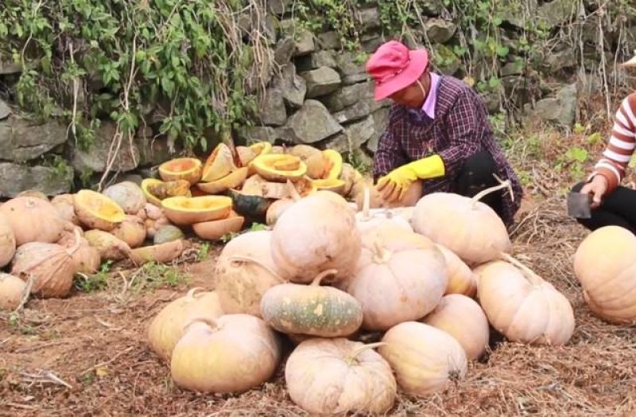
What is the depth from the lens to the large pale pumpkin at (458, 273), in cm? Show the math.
Edge pixels: (440, 244), (449, 294)
Physical span across the line of sight ≈ 18.7 cm
Span in pixels = √((449 - 440)² + (294 - 244)²) = 51 px
Focal length ≈ 880 px
Depth = focal length × physical span / span in pixels = 880 × 18.7 / 51 = 322.7 cm
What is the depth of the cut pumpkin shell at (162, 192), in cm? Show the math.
Edge pixels: (142, 190), (191, 193)
Physical span across the line of sight ≈ 31.0 cm
Span in pixels = √((191 - 142)² + (193 - 190)²) = 49 px
Depth = focal length × physical span / span in pixels = 880 × 31.0 / 49 = 556.7 cm
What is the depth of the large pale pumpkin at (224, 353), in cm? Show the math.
Edge pixels: (171, 353), (280, 353)
Physical span across the line of sight ≈ 35.7 cm
Span in pixels = 280 - 171 = 109 px
Depth = focal length × physical span / span in pixels = 880 × 35.7 / 109 = 288.2 cm
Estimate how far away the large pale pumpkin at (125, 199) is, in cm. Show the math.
Edge pixels: (113, 184), (142, 208)
Physical span across the line of sight ≈ 23.3 cm
Span in pixels = √((142 - 113)² + (208 - 184)²) = 38 px
Depth = focal length × physical span / span in pixels = 880 × 23.3 / 38 = 539.6 cm
